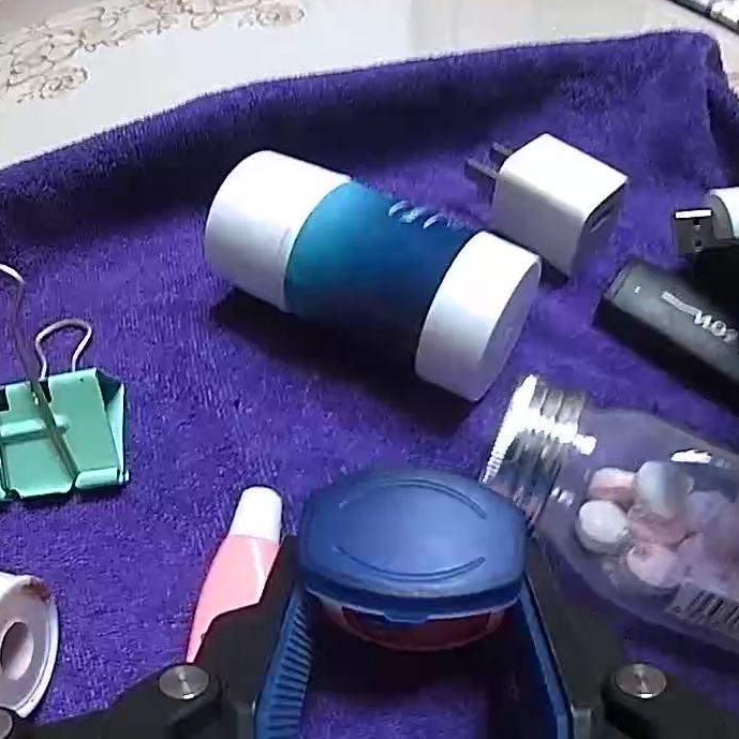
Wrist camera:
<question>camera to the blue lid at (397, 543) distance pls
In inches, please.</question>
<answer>3.8 in</answer>
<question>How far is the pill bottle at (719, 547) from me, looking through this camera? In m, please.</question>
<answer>0.111 m</answer>
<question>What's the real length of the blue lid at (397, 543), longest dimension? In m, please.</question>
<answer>0.035 m</answer>
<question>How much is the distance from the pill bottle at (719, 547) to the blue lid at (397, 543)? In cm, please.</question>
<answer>6.2 cm</answer>
